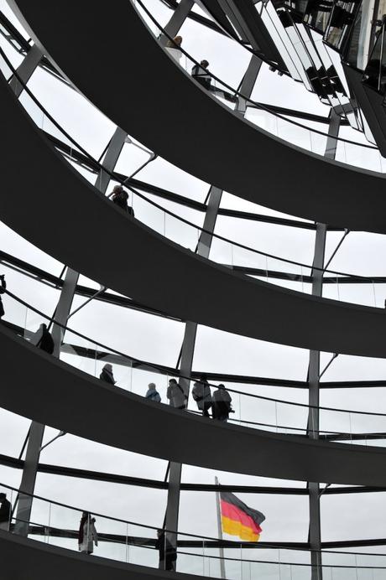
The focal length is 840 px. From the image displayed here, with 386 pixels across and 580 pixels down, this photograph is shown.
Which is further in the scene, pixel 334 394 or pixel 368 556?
pixel 334 394

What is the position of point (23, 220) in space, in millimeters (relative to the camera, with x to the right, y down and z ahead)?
(-3441, -1419, 16922)

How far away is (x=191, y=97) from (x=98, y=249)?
389 cm

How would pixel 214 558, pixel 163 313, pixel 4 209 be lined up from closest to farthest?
pixel 4 209 → pixel 214 558 → pixel 163 313

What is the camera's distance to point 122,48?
16203 millimetres

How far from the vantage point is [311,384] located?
1024 inches

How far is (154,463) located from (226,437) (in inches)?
153

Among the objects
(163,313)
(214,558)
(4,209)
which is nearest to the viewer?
(4,209)

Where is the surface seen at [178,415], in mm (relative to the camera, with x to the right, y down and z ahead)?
(-340, 2907, 19359)

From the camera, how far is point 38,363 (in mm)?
16422

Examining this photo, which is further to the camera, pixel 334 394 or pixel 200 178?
pixel 334 394

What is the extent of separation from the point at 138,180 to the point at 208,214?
2350 millimetres

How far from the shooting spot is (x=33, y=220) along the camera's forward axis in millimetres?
17031

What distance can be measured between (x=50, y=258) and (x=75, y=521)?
6966mm

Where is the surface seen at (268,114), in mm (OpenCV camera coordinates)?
(1945, -4553, 21641)

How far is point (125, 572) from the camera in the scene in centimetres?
1809

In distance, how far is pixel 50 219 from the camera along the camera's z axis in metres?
17.1

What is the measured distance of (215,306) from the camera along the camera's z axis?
21.2 metres

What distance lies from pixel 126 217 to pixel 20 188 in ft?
8.30

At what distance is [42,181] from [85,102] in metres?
7.97

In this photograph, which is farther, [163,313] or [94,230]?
[163,313]

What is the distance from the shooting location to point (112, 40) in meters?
16.0

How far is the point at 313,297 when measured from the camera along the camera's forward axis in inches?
839
